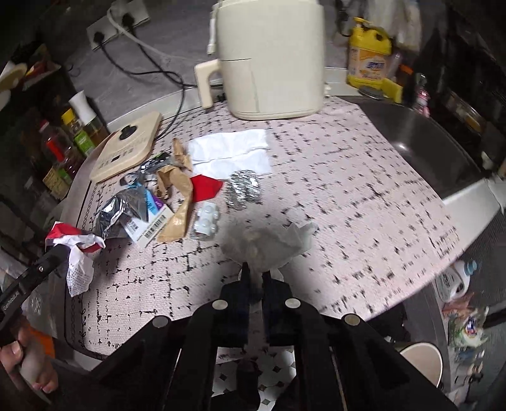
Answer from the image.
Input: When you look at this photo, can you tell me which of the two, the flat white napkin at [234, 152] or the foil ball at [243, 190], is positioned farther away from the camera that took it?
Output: flat white napkin
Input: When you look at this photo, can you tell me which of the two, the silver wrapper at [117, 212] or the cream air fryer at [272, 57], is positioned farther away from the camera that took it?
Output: cream air fryer
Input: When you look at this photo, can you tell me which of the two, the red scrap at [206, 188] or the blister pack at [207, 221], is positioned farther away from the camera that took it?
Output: red scrap
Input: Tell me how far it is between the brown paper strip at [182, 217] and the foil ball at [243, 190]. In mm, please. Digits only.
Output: 80
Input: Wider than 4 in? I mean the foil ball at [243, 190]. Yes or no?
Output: No
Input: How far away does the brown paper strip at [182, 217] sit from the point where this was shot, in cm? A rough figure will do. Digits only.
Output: 22
